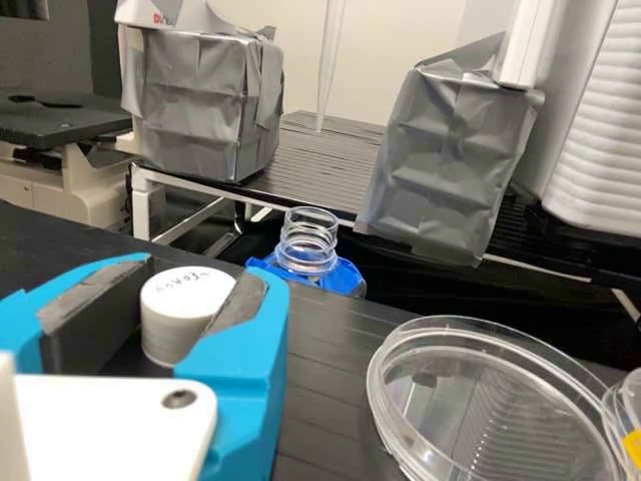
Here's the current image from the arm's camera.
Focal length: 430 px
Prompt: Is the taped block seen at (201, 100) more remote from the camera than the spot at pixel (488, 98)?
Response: yes

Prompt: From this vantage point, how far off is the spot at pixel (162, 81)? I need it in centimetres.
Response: 35.1

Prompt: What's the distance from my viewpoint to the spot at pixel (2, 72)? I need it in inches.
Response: 28.7

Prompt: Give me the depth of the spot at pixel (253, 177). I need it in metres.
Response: 0.405

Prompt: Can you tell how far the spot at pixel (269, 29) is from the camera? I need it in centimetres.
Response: 46.0

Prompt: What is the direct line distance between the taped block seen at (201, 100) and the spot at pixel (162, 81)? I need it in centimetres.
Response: 3.5

